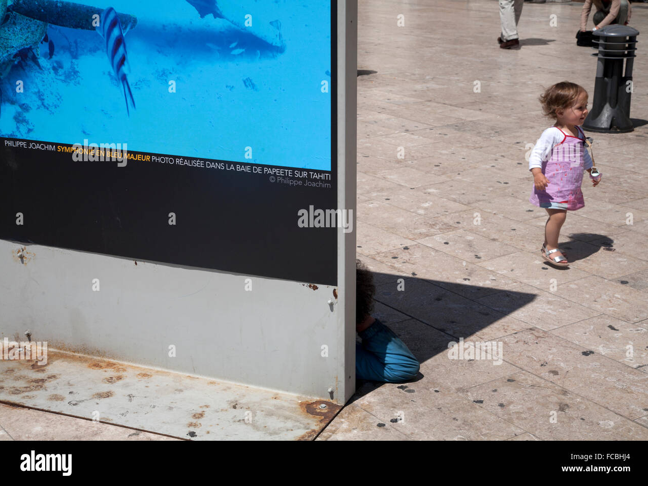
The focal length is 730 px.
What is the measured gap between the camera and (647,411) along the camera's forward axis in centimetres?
370

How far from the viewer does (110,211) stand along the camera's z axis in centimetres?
408

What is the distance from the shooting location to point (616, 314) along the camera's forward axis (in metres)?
4.76

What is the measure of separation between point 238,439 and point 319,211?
3.87ft

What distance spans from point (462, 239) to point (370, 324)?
7.26ft

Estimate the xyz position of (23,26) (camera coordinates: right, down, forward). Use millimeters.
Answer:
(-1644, -1186, 4011)

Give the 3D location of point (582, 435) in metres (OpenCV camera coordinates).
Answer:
(1.23, 0.92, 3.50)

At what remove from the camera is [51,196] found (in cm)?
421

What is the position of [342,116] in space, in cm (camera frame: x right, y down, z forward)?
(9, -59, 340)

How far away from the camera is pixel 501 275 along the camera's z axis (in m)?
5.39

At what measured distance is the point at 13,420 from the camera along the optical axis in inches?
149

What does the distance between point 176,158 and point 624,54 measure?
7.24 m

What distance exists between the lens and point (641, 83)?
12.3 meters

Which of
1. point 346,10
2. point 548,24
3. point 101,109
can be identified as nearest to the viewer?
point 346,10

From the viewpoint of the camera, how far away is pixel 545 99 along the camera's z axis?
5579mm

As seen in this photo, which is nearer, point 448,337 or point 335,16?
point 335,16

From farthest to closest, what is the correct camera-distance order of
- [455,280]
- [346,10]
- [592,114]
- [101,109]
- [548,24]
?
[548,24] → [592,114] → [455,280] → [101,109] → [346,10]

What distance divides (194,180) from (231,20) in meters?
0.83

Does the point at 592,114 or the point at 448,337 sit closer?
the point at 448,337

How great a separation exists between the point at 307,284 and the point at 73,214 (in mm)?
1486

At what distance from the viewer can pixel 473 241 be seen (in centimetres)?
601

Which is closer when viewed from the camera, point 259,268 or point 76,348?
point 259,268
